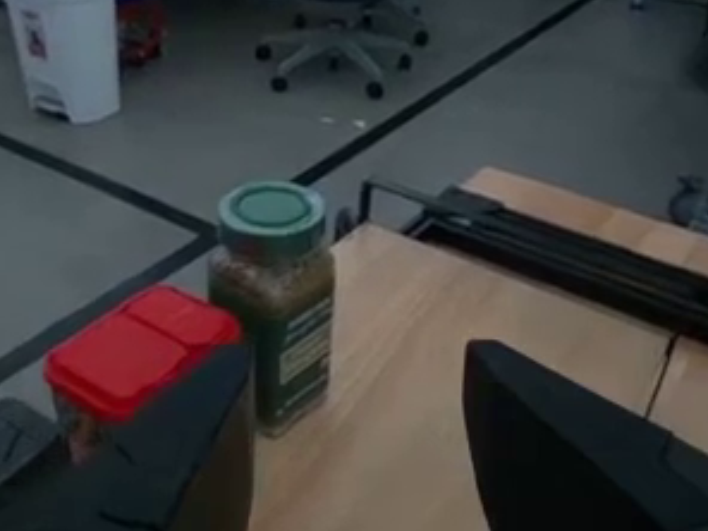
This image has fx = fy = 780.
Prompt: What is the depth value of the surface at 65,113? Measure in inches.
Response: 112 inches

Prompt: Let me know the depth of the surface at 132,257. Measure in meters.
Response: 2.12 meters

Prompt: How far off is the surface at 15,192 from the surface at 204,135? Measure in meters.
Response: 0.72 meters

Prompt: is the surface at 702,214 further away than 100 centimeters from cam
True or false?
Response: true

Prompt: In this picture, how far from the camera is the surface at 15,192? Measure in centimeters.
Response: 237 centimeters

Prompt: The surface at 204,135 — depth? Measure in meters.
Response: 2.79 meters

